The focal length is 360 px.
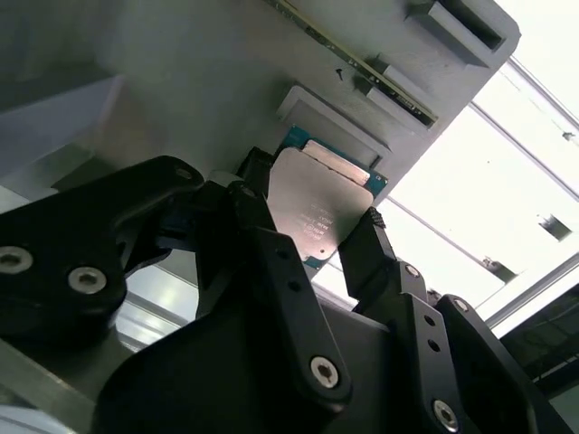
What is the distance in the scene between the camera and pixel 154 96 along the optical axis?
170 millimetres

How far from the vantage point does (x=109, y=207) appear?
82mm

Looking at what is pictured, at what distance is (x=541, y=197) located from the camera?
20.1 centimetres

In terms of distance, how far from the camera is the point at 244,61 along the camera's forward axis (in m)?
0.162

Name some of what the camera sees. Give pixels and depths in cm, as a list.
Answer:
- grey tray [226,81]: 16.7 cm
- cpu [319,206]: 14.6 cm

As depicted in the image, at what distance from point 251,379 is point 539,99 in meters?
0.192

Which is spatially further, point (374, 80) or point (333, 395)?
point (374, 80)

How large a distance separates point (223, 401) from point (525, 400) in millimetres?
72

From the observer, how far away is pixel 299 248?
6.15 inches

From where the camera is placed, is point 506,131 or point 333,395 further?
point 506,131

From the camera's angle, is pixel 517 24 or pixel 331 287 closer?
pixel 517 24

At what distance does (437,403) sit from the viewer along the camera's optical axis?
69 mm

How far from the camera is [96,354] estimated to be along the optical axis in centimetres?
6.1

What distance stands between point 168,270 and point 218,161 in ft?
0.283

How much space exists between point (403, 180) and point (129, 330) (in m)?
0.212

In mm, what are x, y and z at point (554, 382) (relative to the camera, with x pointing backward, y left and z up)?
(-1089, -817, -518)

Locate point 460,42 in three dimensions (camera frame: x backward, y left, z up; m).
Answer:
(-0.137, -0.066, 0.067)

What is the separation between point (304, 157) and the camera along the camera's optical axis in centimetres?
13.6
